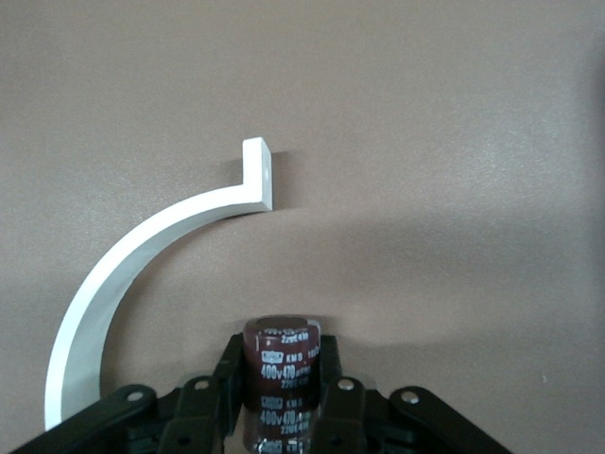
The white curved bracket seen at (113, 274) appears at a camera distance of 0.14m.
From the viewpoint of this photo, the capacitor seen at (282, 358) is 0.13m away.
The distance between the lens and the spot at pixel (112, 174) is 0.16m.
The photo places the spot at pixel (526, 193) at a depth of 0.16m.
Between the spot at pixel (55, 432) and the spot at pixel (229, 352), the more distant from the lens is the spot at pixel (229, 352).
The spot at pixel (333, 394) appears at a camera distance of 0.11m.
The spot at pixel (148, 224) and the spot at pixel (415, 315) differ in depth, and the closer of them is the spot at pixel (148, 224).
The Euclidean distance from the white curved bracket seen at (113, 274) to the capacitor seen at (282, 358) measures 0.07m.
